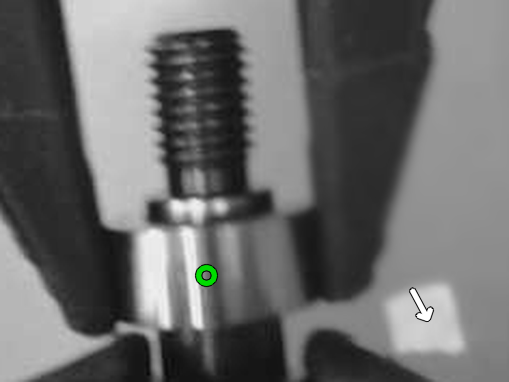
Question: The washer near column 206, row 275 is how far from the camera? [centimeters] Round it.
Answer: 14

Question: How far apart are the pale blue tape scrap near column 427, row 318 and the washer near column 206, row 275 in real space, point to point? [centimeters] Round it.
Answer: 11

